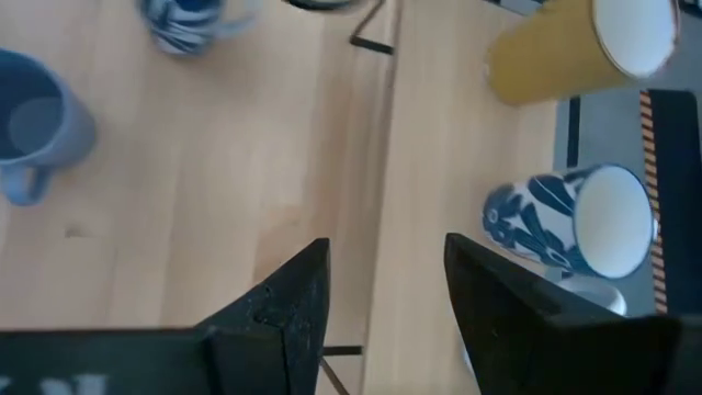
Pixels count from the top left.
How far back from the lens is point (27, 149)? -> 34.9 cm from the camera.
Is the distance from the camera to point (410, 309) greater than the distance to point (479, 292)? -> Yes.
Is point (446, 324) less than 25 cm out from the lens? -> No.
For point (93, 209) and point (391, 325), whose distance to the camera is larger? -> Point (93, 209) is deeper.
